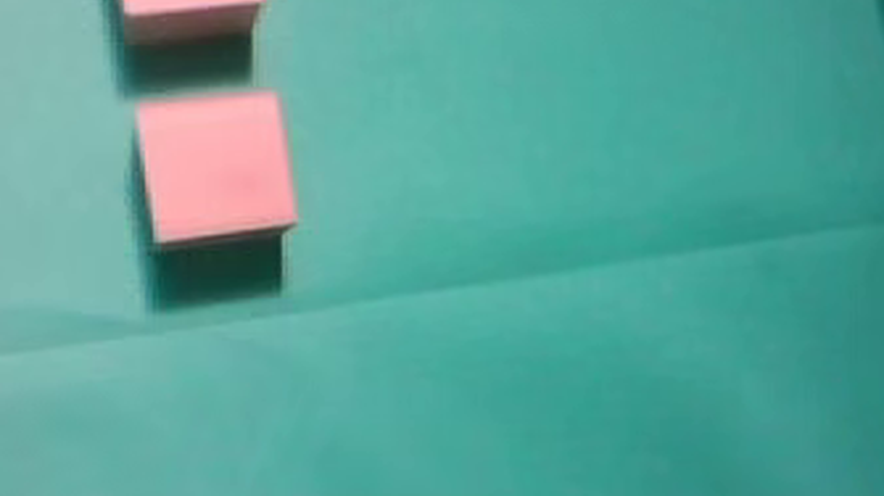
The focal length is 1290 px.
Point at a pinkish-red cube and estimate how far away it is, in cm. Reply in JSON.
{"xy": [215, 149], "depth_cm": 27.9}
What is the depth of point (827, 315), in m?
0.35
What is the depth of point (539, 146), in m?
0.33
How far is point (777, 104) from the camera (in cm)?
35.2
